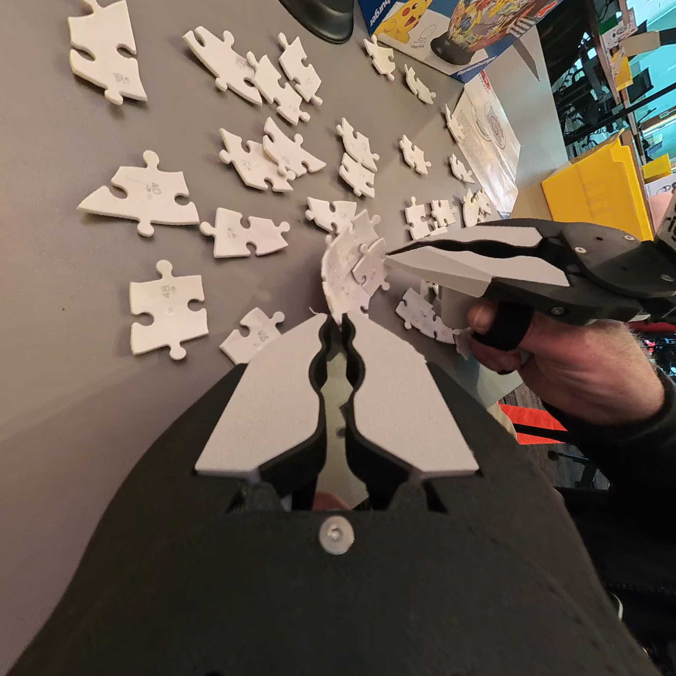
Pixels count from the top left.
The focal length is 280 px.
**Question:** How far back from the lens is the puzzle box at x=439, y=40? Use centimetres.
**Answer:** approx. 27 centimetres

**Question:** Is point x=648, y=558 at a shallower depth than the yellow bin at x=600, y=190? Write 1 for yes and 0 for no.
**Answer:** 1

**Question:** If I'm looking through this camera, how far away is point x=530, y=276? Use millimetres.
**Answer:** approx. 159 millimetres

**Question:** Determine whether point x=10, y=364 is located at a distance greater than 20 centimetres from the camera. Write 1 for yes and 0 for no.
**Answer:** 0

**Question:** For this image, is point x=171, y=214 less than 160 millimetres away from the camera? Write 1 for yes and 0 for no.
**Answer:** 1

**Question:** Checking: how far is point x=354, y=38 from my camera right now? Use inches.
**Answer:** approx. 9 inches

